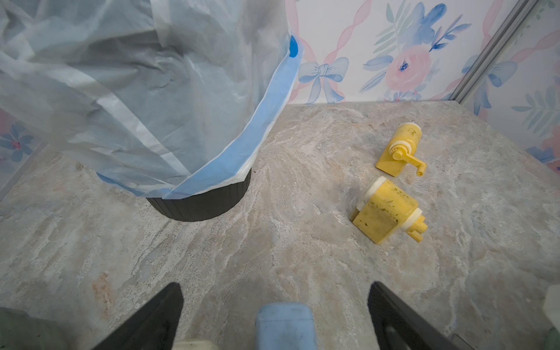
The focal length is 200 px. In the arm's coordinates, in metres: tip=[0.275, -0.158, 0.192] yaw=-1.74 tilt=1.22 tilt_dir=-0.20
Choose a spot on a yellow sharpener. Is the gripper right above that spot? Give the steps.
Yellow sharpener: at (386, 210)
Where the gripper would land: (266, 326)
Offset right in the image: about 0.161 m
Offset up in the image: about 0.125 m
Image right, in the arm's axes = (cos(yaw), sin(yaw)) = (cos(-1.74), sin(-1.74)) = (-0.168, -0.986)
Image up, in the arm's axes = (-sin(yaw), cos(yaw)) = (0.986, -0.168)
Move = offset right * image right + offset up * image up = 0.161 * (-0.168, -0.986) + 0.125 * (0.986, -0.168) = (0.096, -0.180) m
Goal = tip + move = (0.275, -0.158) + (0.096, -0.180) = (0.371, -0.338) m
Length of the move = sqrt(0.096^2 + (-0.180)^2) = 0.204 m
Lined up (within 0.02 m)? 0.204 >= 0.02, so no
